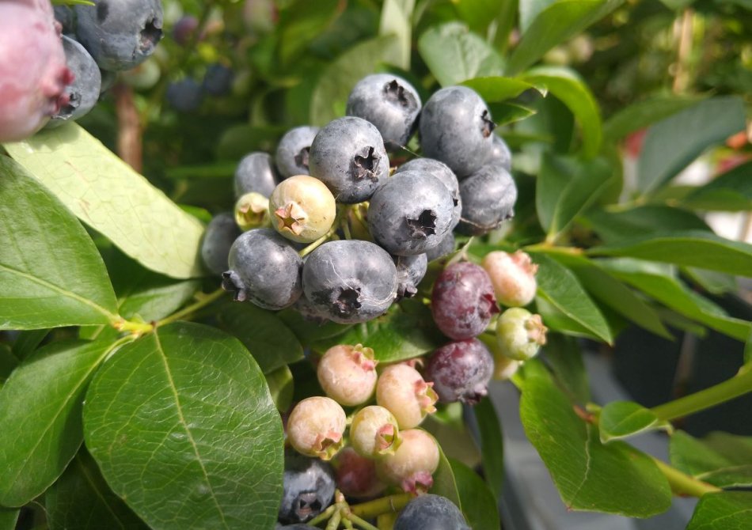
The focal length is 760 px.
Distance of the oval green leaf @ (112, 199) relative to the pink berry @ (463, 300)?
Looks like 67 millimetres.
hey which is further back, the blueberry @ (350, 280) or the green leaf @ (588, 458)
My answer is the green leaf.
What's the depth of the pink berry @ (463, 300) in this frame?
It's roughly 140 millimetres from the lens.
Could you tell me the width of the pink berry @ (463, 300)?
I'd estimate 12 millimetres.
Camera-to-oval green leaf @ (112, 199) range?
Roughly 140 millimetres from the viewpoint.
